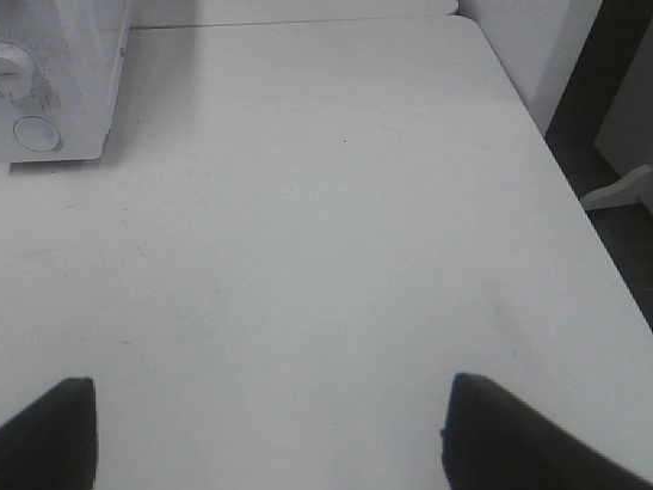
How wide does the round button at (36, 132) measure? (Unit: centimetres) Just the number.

3.5

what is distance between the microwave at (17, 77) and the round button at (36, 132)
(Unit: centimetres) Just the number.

6.3

